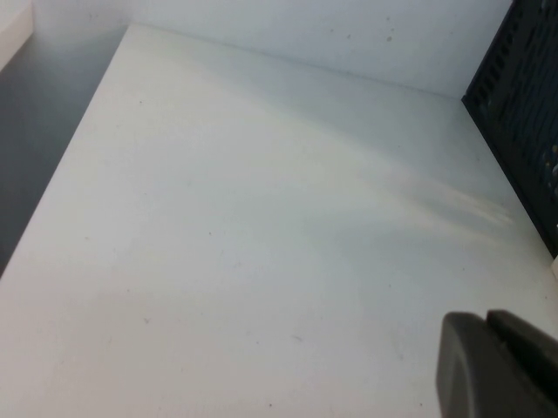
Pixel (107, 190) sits 34.2 cm from the camera.
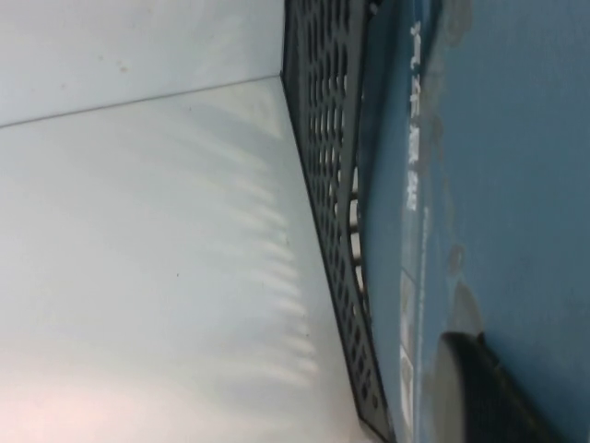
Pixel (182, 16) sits 35.5 cm from the camera.
